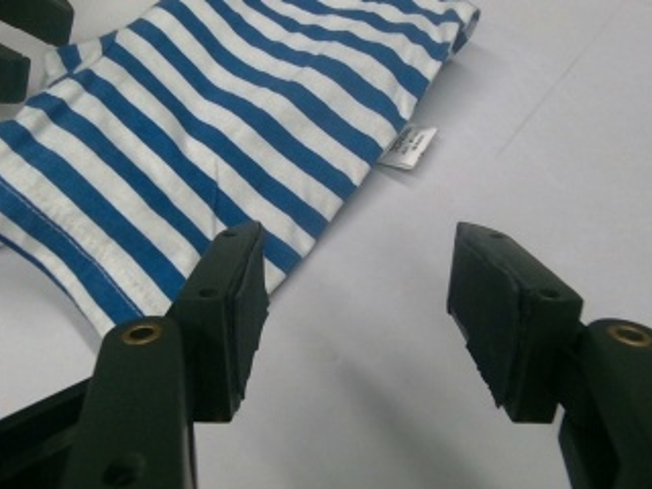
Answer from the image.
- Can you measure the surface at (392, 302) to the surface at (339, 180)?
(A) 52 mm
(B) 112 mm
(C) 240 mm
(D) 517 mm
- A
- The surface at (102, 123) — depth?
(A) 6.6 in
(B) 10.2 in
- A
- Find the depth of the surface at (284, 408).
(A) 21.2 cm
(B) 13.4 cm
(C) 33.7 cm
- B
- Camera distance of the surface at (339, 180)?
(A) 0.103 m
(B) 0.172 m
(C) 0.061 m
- B
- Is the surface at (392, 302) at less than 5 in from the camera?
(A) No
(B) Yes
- A
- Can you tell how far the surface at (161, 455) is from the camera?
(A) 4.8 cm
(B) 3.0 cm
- A
